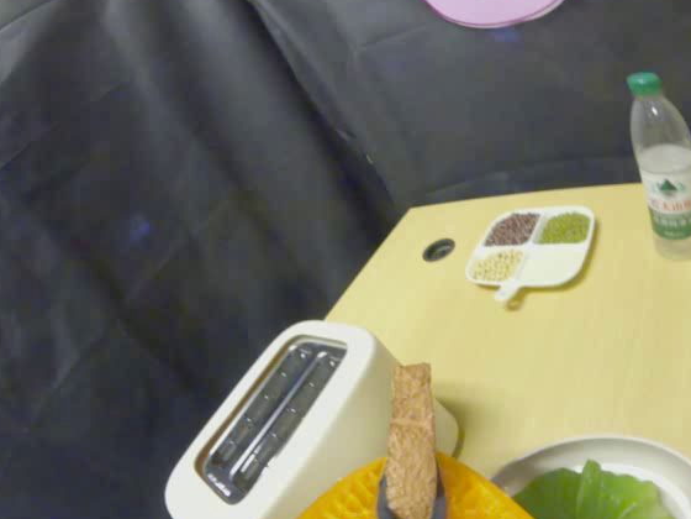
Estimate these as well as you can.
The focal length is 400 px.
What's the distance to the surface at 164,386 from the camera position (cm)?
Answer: 60.6 centimeters
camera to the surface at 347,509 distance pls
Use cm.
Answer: 9.1 centimeters
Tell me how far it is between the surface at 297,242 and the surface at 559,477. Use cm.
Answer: 62.7 centimeters
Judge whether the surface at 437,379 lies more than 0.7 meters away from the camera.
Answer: no
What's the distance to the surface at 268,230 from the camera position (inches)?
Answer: 28.4 inches
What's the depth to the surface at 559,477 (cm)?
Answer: 19.4 centimeters
